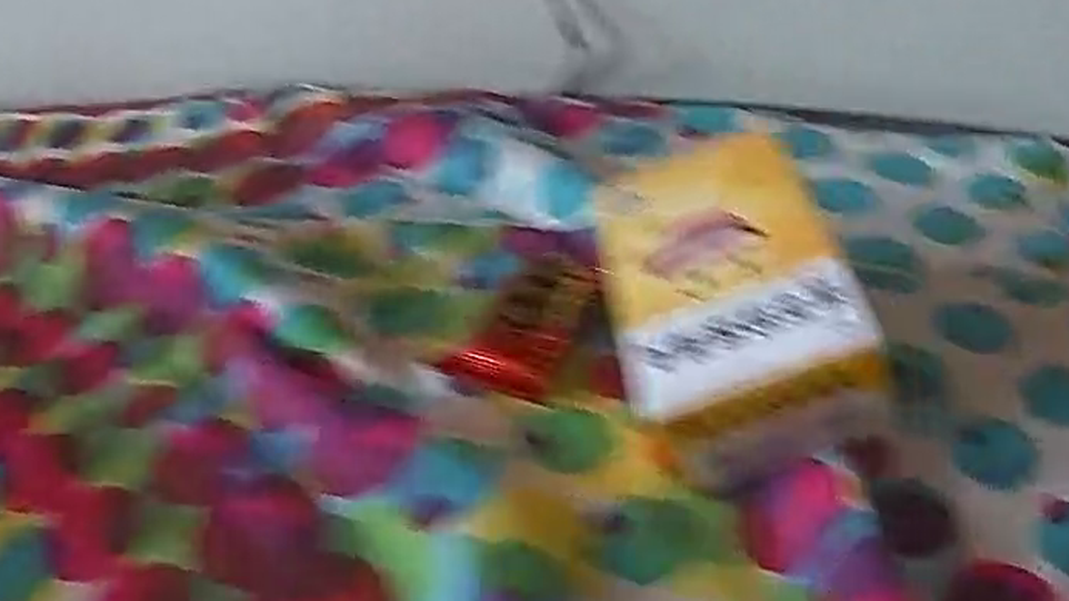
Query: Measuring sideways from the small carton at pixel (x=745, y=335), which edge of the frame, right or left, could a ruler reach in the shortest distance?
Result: Right.
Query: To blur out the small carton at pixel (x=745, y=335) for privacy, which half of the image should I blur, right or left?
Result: Right.
